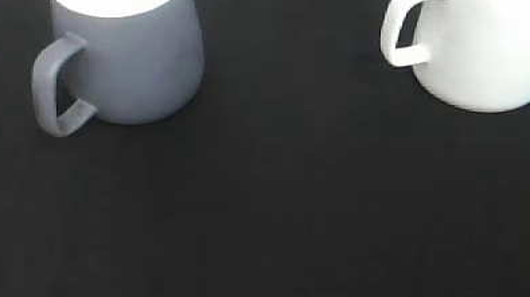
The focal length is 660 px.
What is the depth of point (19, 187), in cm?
38.1
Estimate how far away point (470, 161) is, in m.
0.395
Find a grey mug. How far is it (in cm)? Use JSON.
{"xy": [123, 34], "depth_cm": 36.3}
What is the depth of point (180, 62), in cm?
39.9
